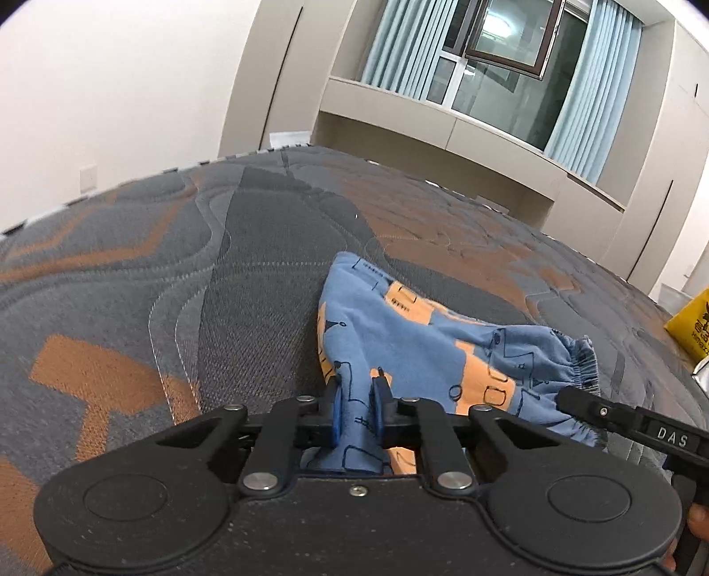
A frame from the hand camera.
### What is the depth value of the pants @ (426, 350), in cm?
The depth is 20.9 cm.

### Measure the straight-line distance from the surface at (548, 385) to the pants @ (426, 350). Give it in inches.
About 4.1 in, straight-line.

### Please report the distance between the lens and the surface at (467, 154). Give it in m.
It's 1.517 m away.

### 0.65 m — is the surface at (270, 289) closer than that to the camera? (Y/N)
Y

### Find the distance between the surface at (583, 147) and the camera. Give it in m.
That's 1.690 m.

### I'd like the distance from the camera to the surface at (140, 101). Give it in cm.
95.0 cm from the camera.

